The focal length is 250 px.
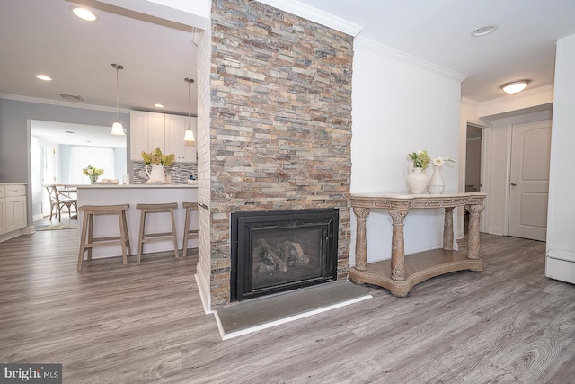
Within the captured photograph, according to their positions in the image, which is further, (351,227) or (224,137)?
(351,227)

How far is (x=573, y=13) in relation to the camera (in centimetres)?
221

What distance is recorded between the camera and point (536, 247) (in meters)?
3.82

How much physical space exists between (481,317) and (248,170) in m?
2.13

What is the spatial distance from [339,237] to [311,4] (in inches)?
83.1

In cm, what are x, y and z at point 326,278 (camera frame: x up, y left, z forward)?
(-83, -38, 238)

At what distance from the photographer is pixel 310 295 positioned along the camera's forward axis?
2.15 metres

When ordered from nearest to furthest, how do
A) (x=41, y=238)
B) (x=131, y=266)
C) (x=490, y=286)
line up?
(x=490, y=286)
(x=131, y=266)
(x=41, y=238)

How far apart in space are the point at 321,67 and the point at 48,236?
18.1ft

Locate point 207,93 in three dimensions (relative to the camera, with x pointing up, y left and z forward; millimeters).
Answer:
(791, 650, 1996)

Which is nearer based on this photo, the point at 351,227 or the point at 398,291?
the point at 398,291

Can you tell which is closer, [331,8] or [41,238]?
[331,8]

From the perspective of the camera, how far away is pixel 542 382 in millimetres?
1273

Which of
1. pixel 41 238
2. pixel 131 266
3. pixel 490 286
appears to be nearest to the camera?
pixel 490 286

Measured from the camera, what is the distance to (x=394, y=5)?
83.9 inches

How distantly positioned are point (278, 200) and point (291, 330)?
990mm

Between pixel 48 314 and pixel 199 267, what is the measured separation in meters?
1.12

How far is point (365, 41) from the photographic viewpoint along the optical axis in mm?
2668

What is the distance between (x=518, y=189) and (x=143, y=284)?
6.16m

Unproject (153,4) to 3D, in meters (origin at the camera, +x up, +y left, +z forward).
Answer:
(1.34, 0.96, 1.76)

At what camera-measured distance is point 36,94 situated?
448cm

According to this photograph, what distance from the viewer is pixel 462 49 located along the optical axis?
2.84 m

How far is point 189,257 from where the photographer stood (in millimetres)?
3334
